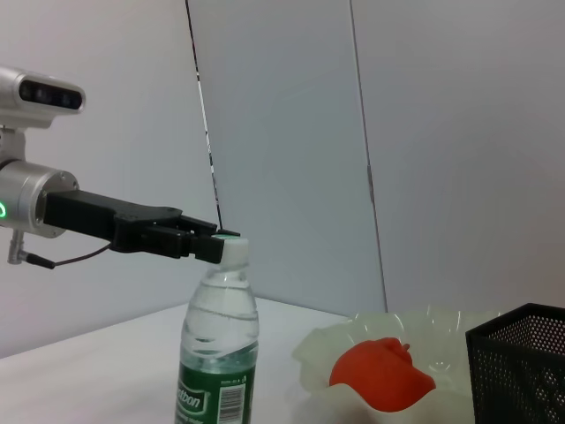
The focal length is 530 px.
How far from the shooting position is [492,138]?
1.746 feet

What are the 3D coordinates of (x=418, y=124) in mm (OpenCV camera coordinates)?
(145, -98, 598)

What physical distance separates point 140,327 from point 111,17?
49.6 centimetres

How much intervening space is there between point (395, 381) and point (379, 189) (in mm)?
294

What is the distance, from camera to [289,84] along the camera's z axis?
2.496ft

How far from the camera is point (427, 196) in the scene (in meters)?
0.606

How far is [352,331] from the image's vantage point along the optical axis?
552 mm

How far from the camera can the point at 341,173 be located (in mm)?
710

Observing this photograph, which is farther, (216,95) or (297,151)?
(216,95)

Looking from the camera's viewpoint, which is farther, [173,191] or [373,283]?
[173,191]

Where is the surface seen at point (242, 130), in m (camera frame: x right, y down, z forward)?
(-0.076, -0.136, 0.875)

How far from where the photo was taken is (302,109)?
748 millimetres

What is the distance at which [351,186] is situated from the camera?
2.291 feet

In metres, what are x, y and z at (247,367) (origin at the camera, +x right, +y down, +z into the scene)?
(-0.030, 0.113, 0.394)

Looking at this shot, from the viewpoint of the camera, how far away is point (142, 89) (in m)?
0.897

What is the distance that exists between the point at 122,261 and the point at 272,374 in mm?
406

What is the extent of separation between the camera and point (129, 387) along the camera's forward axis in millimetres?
611

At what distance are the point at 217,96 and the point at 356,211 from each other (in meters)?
0.359

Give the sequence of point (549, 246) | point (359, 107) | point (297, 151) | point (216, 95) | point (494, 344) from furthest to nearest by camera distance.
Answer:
1. point (216, 95)
2. point (297, 151)
3. point (359, 107)
4. point (549, 246)
5. point (494, 344)

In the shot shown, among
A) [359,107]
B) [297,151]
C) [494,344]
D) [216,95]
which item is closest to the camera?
[494,344]

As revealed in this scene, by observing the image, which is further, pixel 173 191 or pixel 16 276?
pixel 173 191

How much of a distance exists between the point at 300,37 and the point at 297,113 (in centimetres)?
10.1

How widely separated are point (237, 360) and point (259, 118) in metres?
0.509
